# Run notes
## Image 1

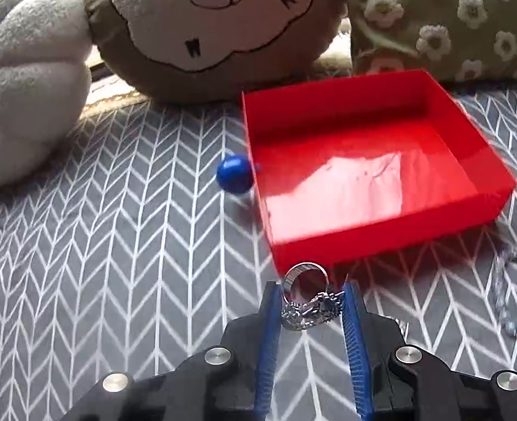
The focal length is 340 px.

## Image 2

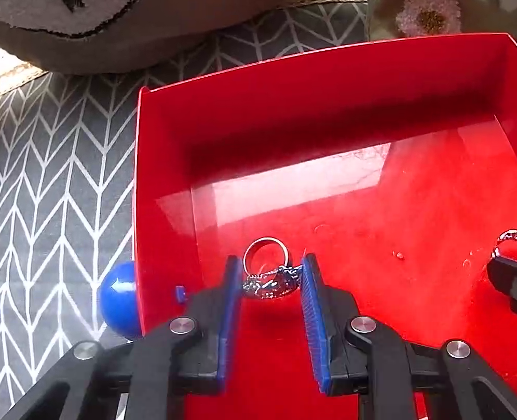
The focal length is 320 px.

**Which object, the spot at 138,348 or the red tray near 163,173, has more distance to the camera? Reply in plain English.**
Probably the red tray near 163,173.

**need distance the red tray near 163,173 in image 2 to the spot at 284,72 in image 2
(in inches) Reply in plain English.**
2.8 inches or so.

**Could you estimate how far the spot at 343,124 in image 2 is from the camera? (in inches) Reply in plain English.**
6.7 inches.

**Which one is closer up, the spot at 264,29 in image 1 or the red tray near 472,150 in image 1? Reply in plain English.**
The red tray near 472,150 in image 1 is nearer the lens.

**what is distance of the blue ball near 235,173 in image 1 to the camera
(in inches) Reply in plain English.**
10.9 inches.

